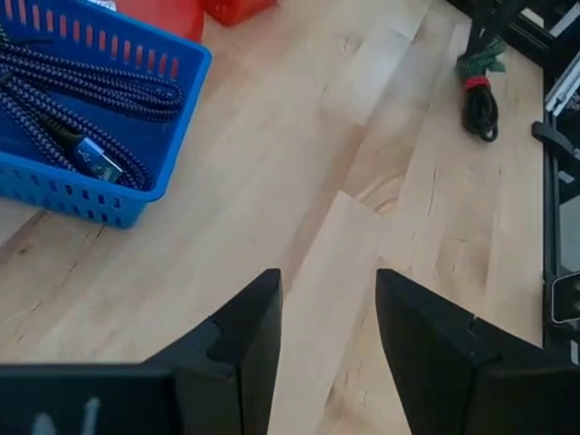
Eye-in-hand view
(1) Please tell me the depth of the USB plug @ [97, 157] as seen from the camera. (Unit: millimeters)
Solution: around 188 mm
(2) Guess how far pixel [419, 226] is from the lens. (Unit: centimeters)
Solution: around 30.2 cm
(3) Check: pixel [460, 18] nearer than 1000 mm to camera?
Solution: yes
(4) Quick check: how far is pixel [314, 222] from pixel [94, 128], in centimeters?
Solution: around 14.2 cm
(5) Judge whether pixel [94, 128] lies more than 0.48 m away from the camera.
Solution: no
